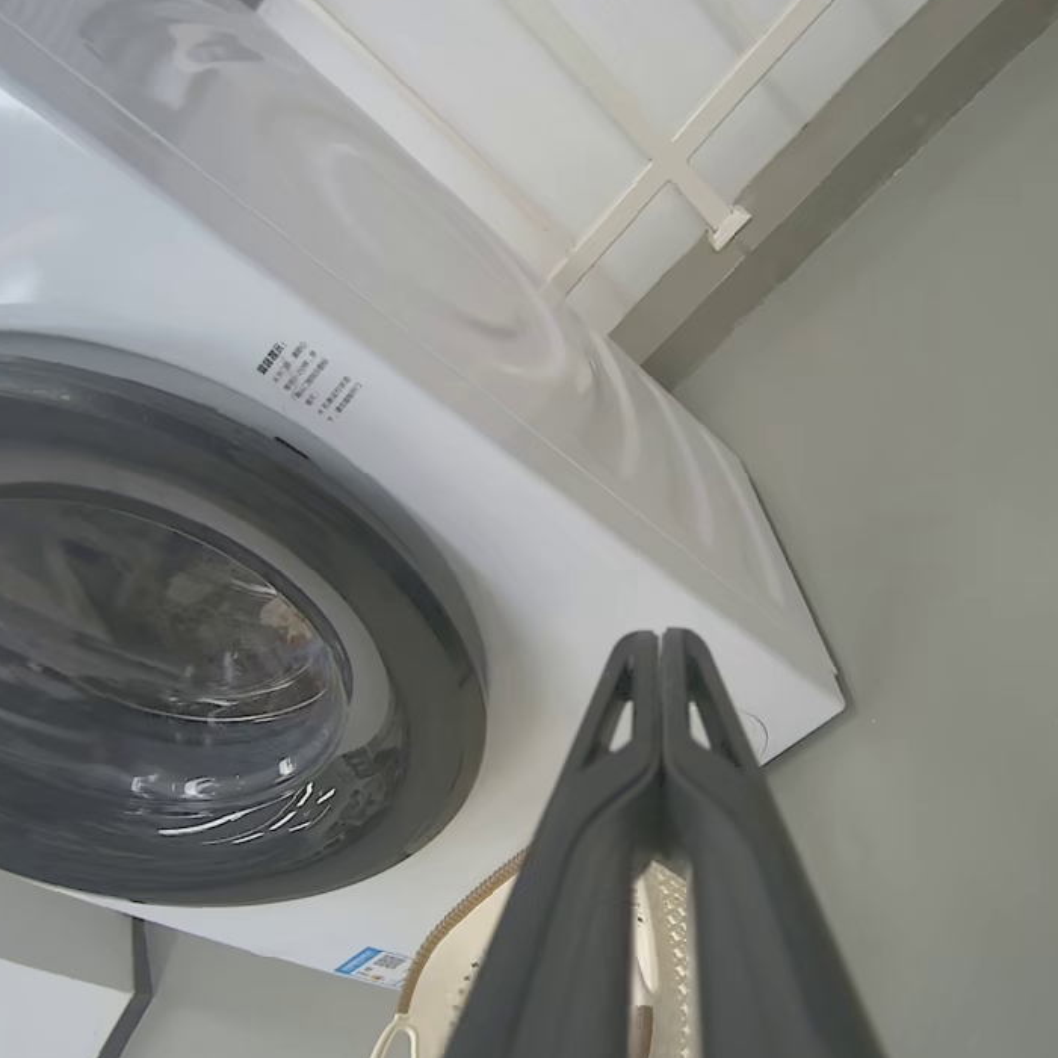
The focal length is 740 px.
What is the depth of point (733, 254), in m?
1.127
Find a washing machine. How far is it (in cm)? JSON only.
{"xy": [191, 508], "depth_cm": 37.9}
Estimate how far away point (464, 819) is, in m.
0.597
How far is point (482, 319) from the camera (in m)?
0.499
